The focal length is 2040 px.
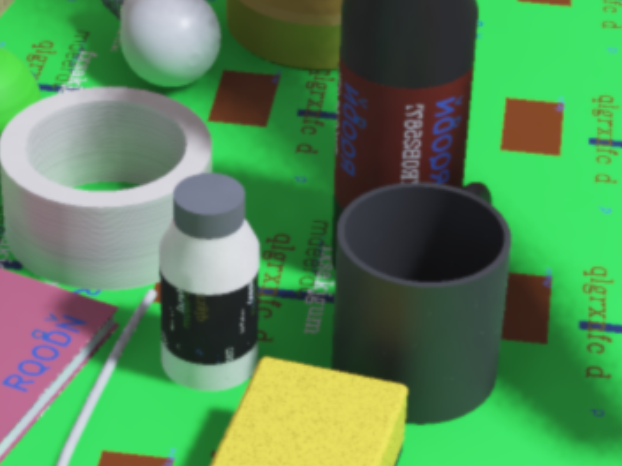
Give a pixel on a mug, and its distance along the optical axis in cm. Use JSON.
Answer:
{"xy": [423, 318], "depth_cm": 84.2}

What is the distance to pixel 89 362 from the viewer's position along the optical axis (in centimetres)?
90.5

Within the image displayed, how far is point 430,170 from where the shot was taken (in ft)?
2.977

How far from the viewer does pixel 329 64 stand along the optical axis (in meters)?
1.097

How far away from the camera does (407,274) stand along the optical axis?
917 mm

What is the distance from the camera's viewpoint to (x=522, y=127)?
1.065m

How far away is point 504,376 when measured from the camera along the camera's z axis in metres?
0.905
